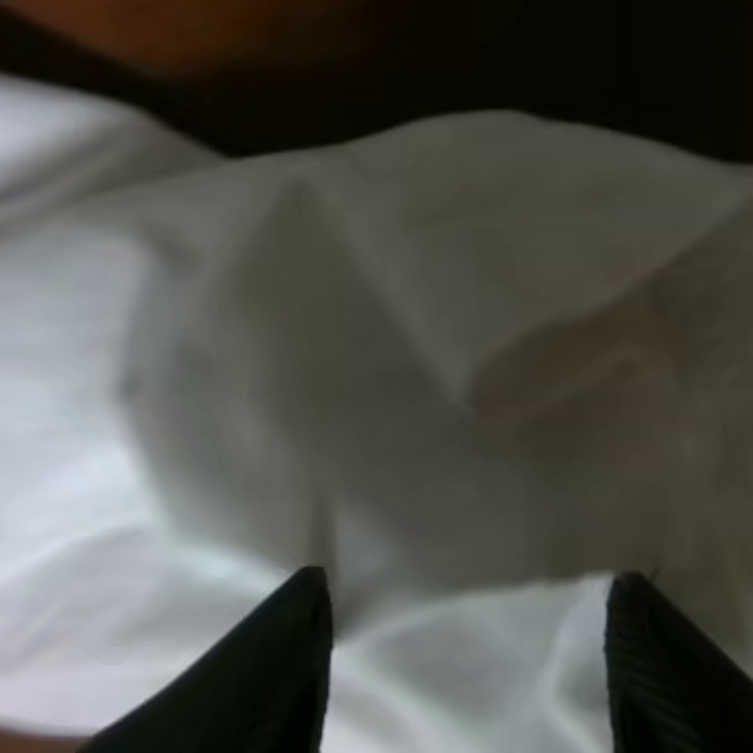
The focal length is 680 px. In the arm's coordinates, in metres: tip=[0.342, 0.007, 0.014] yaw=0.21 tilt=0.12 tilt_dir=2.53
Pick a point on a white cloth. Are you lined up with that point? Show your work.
White cloth: at (465, 341)
Where the gripper would land: (472, 596)
Offset right in the picture: about -0.001 m
Offset up in the picture: about 0.038 m
Picture right, in the arm's axes = (cos(yaw), sin(yaw)) = (cos(0.21), sin(0.21)) = (0.978, 0.208)
Picture up, in the arm's axes = (-sin(yaw), cos(yaw)) = (-0.208, 0.978)
Move = offset right * picture right + offset up * picture up = -0.001 * (0.978, 0.208) + 0.038 * (-0.208, 0.978) = (-0.009, 0.037) m
Target = tip + move = (0.342, 0.007) + (-0.009, 0.037) = (0.333, 0.044) m
Distance to move = sqrt((-0.009)^2 + 0.037^2) = 0.038 m
Lined up (within 0.02 m)? 0.038 >= 0.02, so no
